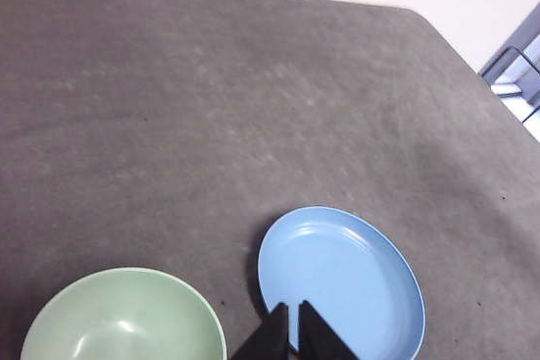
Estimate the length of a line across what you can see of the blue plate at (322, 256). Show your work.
Physical span ≈ 19.8 cm
Edges: (258, 259), (425, 315)
Apparent span = sqrt((425 - 258)^2 + (315 - 259)^2) = 176 px
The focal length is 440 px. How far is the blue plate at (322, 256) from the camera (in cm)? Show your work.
Depth = focal length * physical span / apparent span = 440 * 19.8 / 176 = 49.5 cm
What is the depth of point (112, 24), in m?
0.59
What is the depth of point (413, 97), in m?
0.84
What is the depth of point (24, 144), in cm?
43.3
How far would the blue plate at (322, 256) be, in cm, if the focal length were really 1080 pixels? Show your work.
Depth = focal length * physical span / apparent span = 1080 * 19.8 / 176 = 121.5 cm
